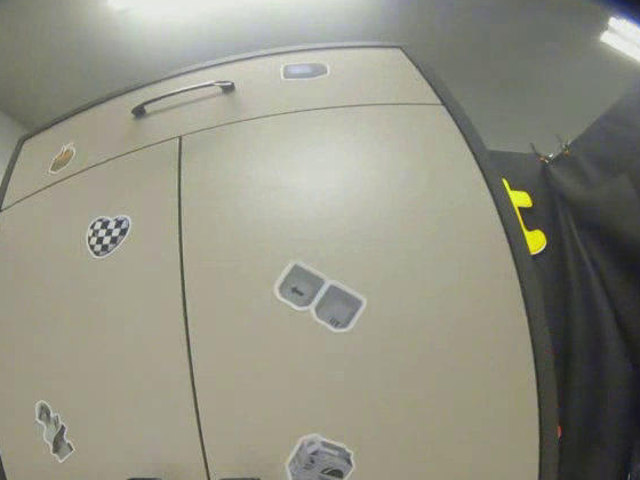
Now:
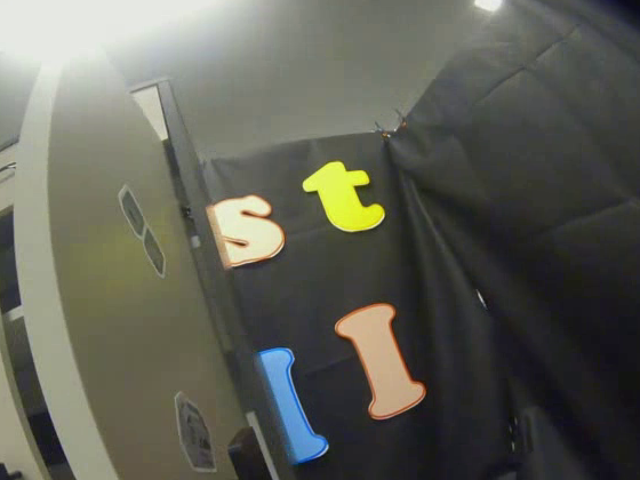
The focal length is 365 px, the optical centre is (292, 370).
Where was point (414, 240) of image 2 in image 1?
[567, 274]
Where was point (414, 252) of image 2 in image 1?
[567, 286]
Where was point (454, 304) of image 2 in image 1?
[598, 346]
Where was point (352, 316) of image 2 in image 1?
hidden
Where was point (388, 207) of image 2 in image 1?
[548, 235]
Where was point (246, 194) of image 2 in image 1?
hidden
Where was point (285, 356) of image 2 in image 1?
hidden
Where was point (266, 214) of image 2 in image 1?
hidden
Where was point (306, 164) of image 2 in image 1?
hidden
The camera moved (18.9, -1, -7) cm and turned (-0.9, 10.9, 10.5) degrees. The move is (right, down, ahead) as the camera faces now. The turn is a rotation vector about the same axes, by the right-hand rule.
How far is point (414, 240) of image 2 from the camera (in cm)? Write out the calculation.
In image 1: (567, 274)
Lens distortion: too large to triangulate
Depth ≈ 95.5 cm
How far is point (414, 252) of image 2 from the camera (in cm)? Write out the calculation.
In image 1: (567, 286)
Lens distortion: too large to triangulate
Depth ≈ 95.4 cm
